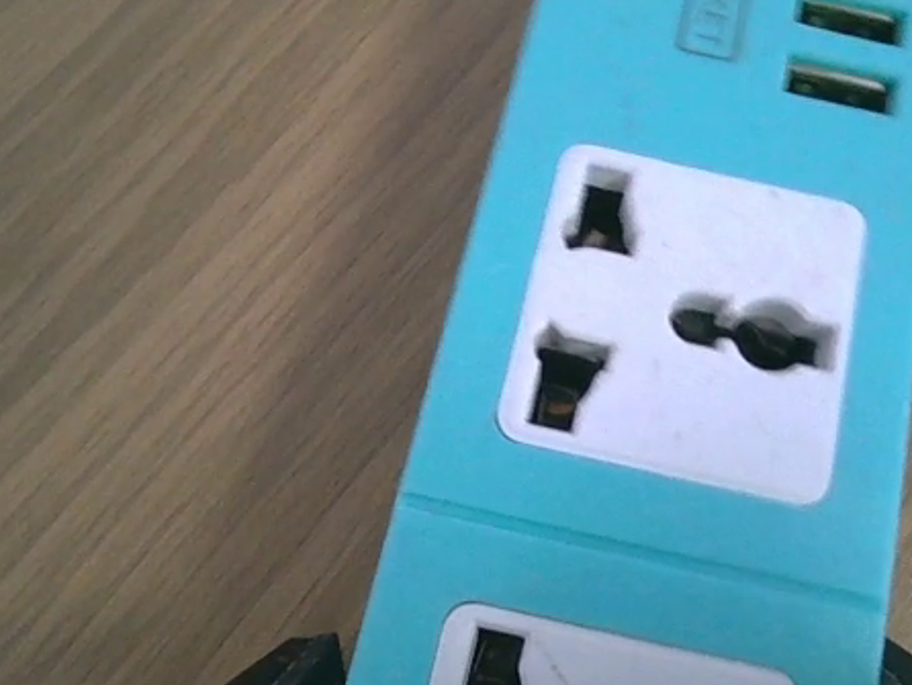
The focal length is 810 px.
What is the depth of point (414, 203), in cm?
11.8
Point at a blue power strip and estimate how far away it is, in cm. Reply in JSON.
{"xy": [749, 48], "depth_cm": 9.1}
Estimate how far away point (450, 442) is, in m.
0.08
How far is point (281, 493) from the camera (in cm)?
10.7
